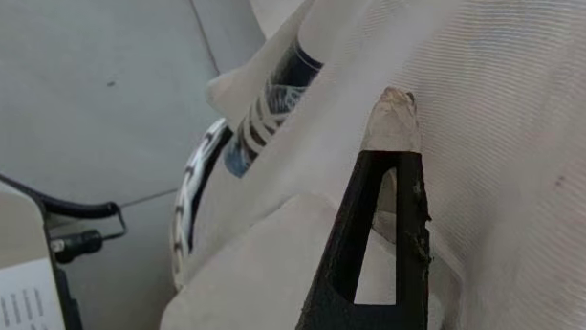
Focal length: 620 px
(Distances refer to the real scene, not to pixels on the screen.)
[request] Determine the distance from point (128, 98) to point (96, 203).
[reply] 168 millimeters
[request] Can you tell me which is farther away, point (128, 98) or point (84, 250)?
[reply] Point (128, 98)
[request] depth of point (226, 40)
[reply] 1071 millimeters
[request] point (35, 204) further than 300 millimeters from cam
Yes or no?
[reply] Yes
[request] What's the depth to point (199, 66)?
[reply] 1037 millimeters
